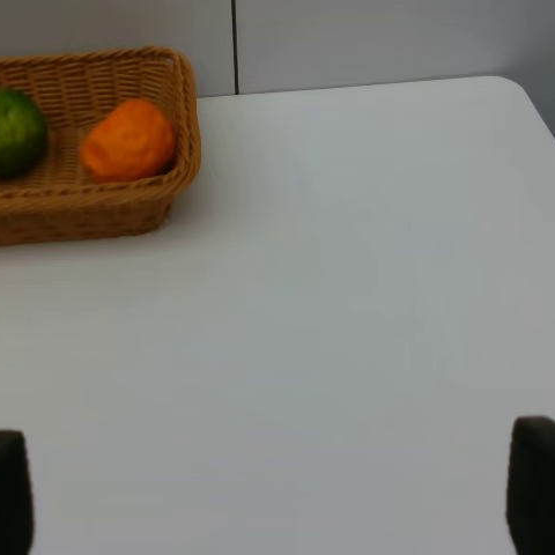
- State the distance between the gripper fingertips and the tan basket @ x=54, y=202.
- 39.9 centimeters
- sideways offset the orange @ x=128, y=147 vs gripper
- 8.8 centimeters left
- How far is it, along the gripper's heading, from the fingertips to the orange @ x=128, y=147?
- 41.5 centimeters
